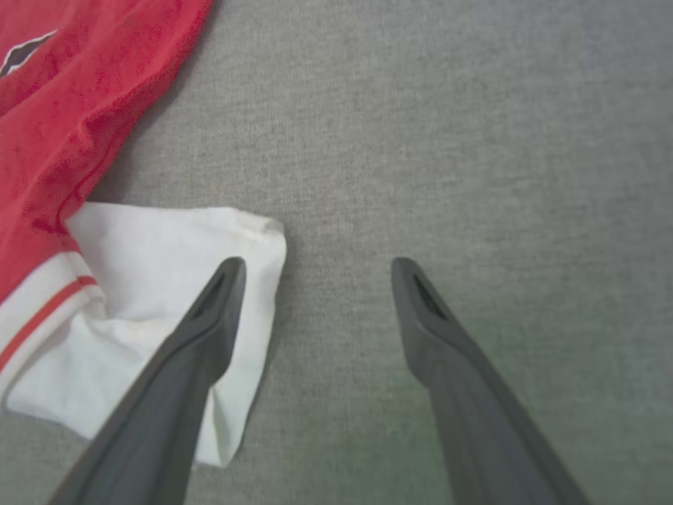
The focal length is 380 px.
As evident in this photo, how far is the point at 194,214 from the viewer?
0.443 ft

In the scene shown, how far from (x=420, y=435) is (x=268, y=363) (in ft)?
0.169

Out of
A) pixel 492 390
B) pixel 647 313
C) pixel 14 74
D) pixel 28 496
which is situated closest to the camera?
pixel 492 390

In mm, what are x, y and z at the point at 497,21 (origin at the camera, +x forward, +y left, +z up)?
(135, -58, 83)

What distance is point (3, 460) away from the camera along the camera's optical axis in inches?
5.48

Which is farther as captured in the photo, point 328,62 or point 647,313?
point 328,62

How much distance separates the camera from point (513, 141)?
0.404 feet

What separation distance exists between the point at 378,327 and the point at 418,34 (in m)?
0.108

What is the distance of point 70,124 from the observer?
0.483ft

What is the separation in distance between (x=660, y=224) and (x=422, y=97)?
0.268ft

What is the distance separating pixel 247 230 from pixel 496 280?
81 mm

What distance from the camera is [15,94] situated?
0.526 feet

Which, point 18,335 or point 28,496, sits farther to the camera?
point 28,496

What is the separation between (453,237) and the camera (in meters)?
0.120

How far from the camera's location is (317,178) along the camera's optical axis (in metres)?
0.133

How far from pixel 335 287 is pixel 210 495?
0.262ft

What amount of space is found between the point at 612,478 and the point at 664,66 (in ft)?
0.410

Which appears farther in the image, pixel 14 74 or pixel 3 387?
pixel 14 74

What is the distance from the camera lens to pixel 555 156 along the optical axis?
0.393 ft

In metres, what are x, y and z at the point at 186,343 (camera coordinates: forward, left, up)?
(0.075, 0.031, -0.018)

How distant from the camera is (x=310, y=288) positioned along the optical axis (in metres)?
0.126

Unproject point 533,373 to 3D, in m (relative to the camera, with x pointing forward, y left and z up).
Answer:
(0.109, -0.056, -0.034)

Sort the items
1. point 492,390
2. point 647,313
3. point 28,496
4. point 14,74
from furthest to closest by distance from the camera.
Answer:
1. point 14,74
2. point 28,496
3. point 647,313
4. point 492,390
